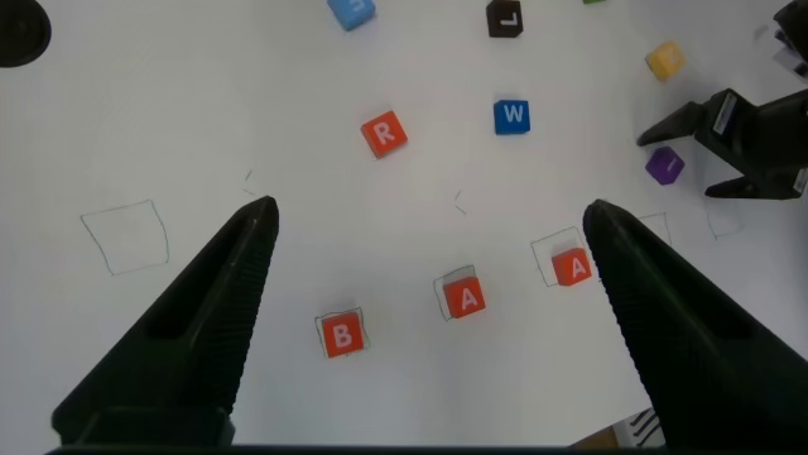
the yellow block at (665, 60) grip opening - 4 cm
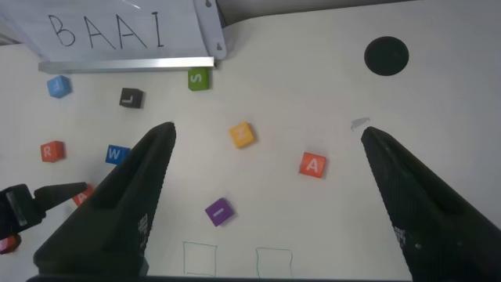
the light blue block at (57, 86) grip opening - 4 cm
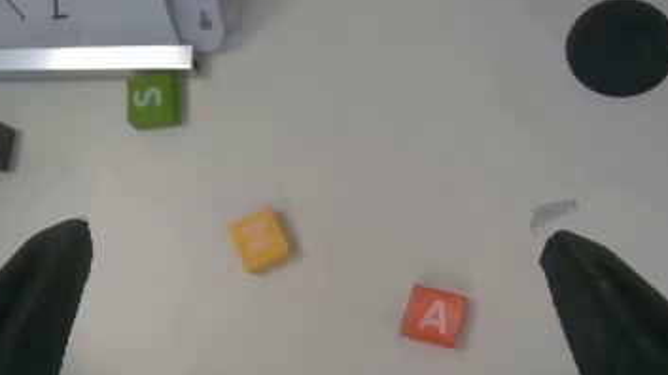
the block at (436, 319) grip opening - 3 cm
